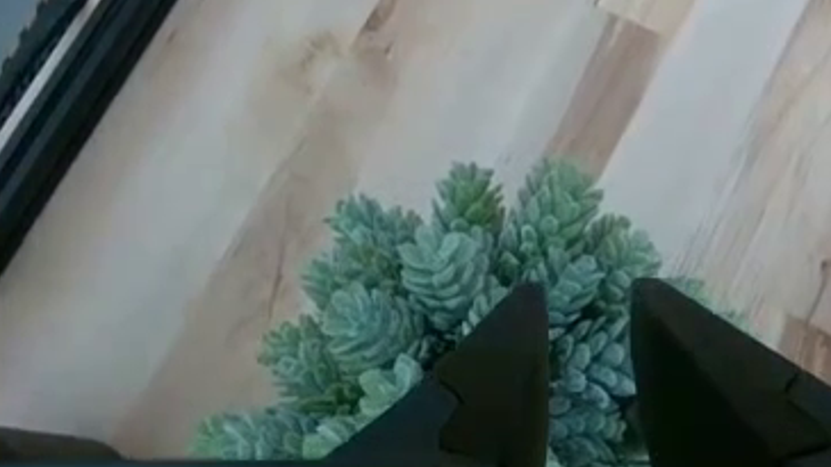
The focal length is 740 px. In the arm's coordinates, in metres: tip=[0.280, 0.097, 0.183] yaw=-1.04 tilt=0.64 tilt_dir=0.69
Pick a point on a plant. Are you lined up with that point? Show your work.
Plant: at (413, 276)
Going straight down, the gripper lands at: (600, 348)
Offset right in the picture ≈ -0.044 m
Offset up in the picture ≈ 0.016 m
Picture right, in the arm's axes = (cos(yaw), sin(yaw)) = (cos(-1.04), sin(-1.04)) = (0.506, -0.862)
Picture up, in the arm's axes = (-sin(yaw), cos(yaw)) = (0.862, 0.506)
Move = offset right · picture right + offset up · picture up = -0.044 · (0.506, -0.862) + 0.016 · (0.862, 0.506) = (-0.008, 0.046) m
Target = tip + move = (0.280, 0.097) + (-0.008, 0.046) = (0.272, 0.143) m
Distance to move = √((-0.008)² + 0.046²) = 0.047 m
Lined up (within 0.02 m)? 0.047 ≥ 0.02, so no
